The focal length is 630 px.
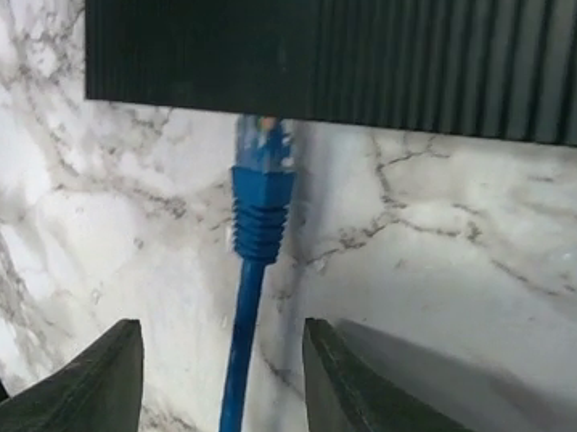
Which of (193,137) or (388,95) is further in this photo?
(193,137)

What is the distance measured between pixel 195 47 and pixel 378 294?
67 mm

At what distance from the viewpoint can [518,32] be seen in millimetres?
87

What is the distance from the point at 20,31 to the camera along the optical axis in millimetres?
278

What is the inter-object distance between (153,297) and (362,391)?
12.9cm

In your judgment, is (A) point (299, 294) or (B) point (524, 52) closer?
(B) point (524, 52)

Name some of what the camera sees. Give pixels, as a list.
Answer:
- cable (240, 392)

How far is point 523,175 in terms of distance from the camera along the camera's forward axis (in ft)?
0.375

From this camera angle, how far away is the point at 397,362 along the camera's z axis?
138 millimetres

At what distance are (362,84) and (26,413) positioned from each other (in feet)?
0.236

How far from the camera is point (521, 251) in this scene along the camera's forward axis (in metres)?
0.116

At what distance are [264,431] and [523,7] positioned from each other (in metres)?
0.130

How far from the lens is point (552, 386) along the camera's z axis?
0.372ft

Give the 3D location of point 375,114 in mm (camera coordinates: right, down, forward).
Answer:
(14, -16, 104)

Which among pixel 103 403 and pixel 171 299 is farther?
pixel 171 299

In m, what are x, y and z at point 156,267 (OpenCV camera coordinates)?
(-0.044, 0.017, 0.209)

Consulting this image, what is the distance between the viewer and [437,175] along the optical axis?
0.417ft

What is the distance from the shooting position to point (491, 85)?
3.47 inches
